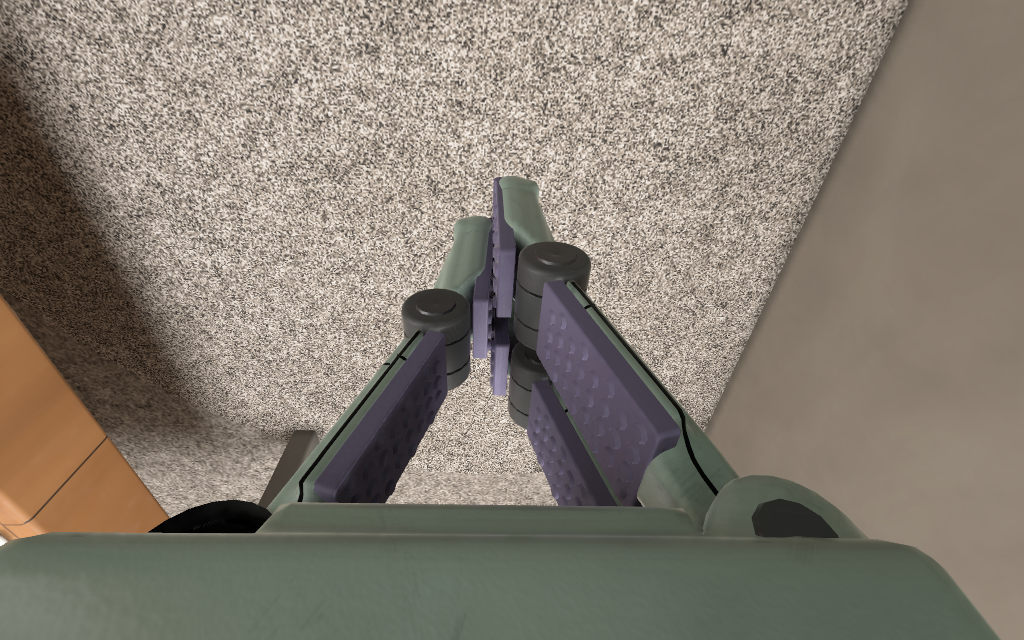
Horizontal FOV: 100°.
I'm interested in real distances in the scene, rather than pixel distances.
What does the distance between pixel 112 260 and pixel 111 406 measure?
62.3cm

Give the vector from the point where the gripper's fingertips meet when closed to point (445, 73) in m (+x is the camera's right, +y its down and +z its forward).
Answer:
(-0.133, -0.499, 0.772)

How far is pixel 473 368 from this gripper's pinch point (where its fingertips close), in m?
1.275

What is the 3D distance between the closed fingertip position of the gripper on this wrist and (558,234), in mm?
1020

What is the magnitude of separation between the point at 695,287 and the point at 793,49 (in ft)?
1.892

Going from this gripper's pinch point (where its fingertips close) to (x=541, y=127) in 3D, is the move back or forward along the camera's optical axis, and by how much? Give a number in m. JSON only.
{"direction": "forward", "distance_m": 0.838}

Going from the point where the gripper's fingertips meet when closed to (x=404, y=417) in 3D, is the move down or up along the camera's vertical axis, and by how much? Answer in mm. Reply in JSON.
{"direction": "down", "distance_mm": 33}

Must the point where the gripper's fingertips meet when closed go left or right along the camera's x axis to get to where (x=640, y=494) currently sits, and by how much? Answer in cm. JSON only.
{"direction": "right", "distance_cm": 2.3}

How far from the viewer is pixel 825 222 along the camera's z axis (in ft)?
3.420

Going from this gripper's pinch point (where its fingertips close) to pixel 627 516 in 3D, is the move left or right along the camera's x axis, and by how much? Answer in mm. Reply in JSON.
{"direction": "right", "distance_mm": 18}

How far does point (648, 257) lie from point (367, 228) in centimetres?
74.3

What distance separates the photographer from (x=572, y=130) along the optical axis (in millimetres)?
972

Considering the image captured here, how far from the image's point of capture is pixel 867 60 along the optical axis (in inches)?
35.60

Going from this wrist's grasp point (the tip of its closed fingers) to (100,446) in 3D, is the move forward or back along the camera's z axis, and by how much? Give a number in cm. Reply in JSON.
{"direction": "forward", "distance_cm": 54.1}

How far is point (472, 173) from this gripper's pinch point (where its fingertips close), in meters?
0.958

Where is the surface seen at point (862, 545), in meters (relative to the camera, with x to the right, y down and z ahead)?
(0.032, 0.021, 0.039)

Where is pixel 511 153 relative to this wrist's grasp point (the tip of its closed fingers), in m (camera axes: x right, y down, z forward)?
(0.004, -0.369, 0.870)

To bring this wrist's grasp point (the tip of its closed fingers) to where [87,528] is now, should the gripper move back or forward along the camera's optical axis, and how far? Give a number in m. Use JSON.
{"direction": "forward", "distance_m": 0.524}

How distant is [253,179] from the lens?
1.021 metres

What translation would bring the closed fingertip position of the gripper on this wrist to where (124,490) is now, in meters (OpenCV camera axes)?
(-0.639, 0.300, 0.588)
